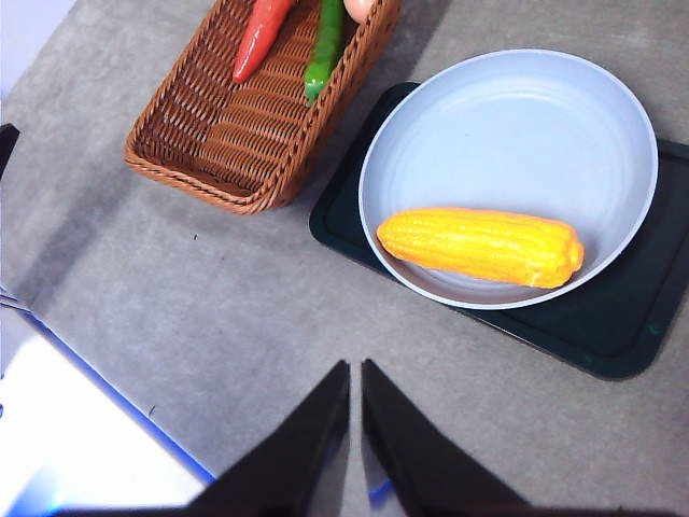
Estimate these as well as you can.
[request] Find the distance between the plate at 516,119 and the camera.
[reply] 36.6 cm
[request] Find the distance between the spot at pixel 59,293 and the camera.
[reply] 50.7 cm
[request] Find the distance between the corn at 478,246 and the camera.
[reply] 30.4 cm
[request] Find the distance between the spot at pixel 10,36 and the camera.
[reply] 68.1 cm
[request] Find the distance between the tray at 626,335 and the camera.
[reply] 29.0 cm
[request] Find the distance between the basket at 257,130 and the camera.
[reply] 46.2 cm
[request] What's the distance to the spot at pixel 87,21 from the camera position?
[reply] 69.0 cm
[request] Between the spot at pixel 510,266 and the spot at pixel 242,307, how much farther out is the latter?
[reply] 11.7 cm
